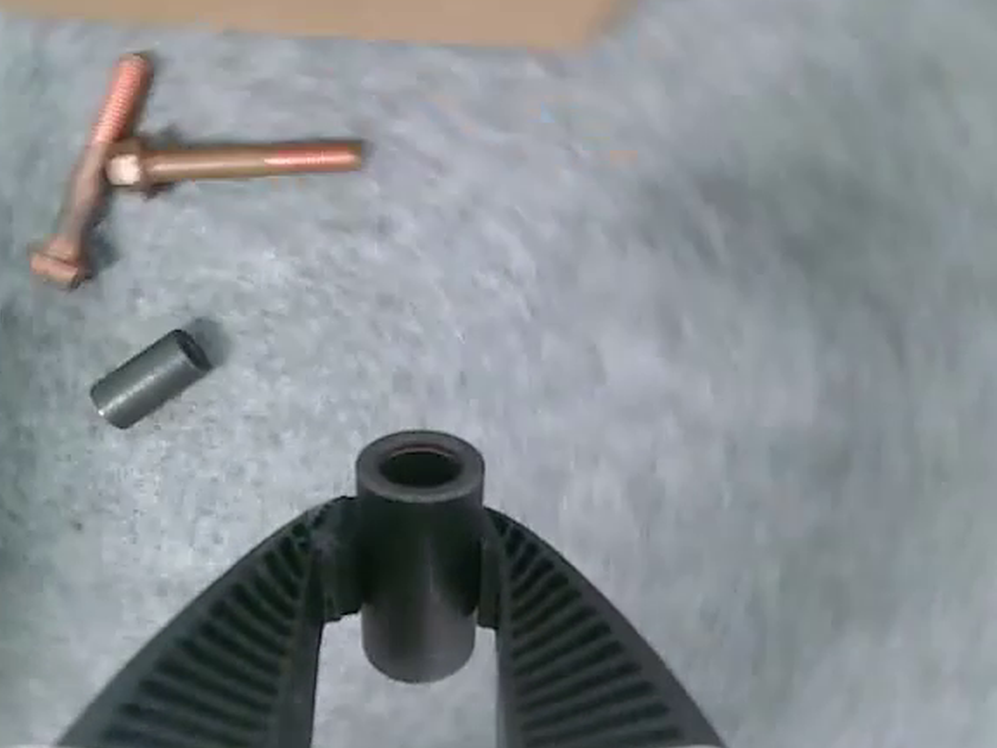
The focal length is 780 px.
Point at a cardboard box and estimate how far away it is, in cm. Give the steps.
Position in the image: (472, 14)
Opposite edges: (49, 16), (614, 16)
Span in the image = 614 - 49 = 565 px
Actual span ≈ 17.7 cm
Depth = focal length * actual span / span in the image = 780 * 17.7 / 565 = 24.4 cm
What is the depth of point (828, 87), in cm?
25.2
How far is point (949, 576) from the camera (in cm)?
27.5
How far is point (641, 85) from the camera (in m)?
0.25
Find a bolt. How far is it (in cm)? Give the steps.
Position in the image: (61, 261)
Opposite edges: (52, 282), (151, 62)
Span in the image = sqrt((151 - 52)^2 + (282 - 62)^2) = 241 px
Actual span ≈ 7.6 cm
Depth = focal length * actual span / span in the image = 780 * 7.6 / 241 = 24.6 cm
